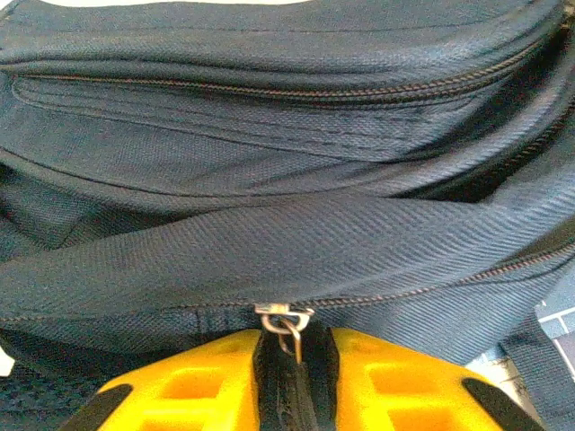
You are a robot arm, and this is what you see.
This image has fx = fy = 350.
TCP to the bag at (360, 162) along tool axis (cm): 3
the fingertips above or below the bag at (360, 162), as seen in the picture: below
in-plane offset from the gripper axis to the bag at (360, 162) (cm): 2 to the right, 4 up
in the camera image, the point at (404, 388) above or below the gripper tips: below
